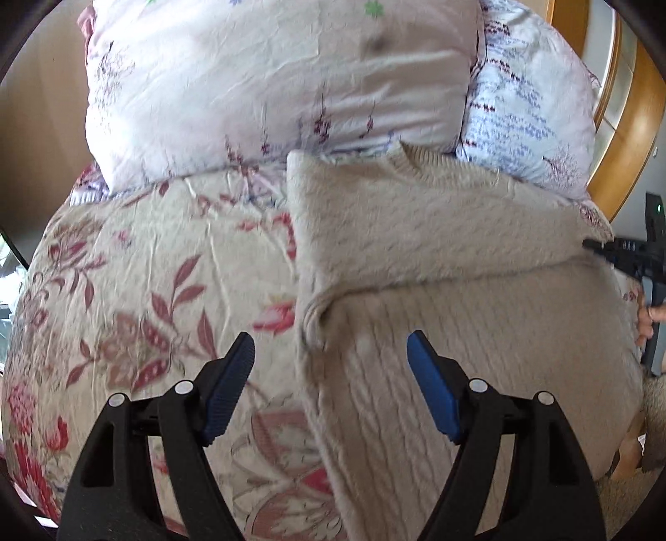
How far does the camera sit from the spot at pixel (274, 307)?
Options: 29.4 cm | 17.7 cm
17.7 cm
In the actual world, the spot at pixel (406, 441) is how far from the spot at pixel (131, 162)?
Options: 37.0 cm | 71.9 cm
37.0 cm
What's the z-distance of the spot at pixel (287, 143) from the camera?
Options: 25.8 cm | 72.1 cm | 43.2 cm
25.8 cm
What's the depth of the spot at pixel (374, 329) in this frame?
Options: 16.1 cm | 6.7 cm | 10.4 cm
16.1 cm
distance from camera to the spot at pixel (403, 354)?
Options: 8.1 cm | 15.3 cm
15.3 cm
Given 6 cm, is the spot at pixel (304, 389) nearer the camera than that?
Options: No | Yes
No
